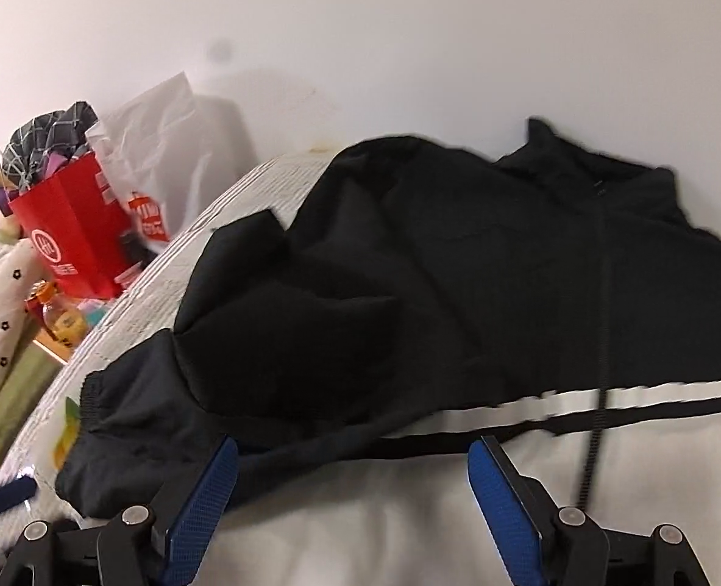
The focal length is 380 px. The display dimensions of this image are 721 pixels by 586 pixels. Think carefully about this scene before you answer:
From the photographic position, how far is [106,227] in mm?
562

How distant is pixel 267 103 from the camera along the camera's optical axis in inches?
20.35

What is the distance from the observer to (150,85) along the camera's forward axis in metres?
0.540

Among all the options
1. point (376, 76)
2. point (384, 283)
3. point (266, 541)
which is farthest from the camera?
point (376, 76)

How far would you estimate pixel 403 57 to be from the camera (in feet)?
1.362

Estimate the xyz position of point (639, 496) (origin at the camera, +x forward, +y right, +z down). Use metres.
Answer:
(0.149, 0.165, 0.111)

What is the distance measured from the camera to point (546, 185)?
0.390m

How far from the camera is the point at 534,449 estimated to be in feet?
0.602

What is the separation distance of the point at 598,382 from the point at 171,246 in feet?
1.394

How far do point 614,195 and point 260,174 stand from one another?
45.2 cm

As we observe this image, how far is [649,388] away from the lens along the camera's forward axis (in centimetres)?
20.0

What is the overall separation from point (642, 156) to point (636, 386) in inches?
13.69

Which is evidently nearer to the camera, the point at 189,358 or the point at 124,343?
the point at 189,358

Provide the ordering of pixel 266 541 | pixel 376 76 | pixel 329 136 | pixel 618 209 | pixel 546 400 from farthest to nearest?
pixel 329 136 → pixel 376 76 → pixel 618 209 → pixel 546 400 → pixel 266 541

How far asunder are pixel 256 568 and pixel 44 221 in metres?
0.677

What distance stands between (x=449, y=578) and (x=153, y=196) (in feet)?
2.028

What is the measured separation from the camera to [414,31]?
38.6 centimetres

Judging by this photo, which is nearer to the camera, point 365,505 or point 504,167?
point 365,505

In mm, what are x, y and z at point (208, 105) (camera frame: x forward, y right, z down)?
(544, -252, -325)

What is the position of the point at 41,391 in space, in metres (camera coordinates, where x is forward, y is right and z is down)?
(0.587, -0.710, 0.189)

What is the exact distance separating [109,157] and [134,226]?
161 millimetres

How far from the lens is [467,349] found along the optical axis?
0.760ft

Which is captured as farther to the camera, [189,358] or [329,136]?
[329,136]
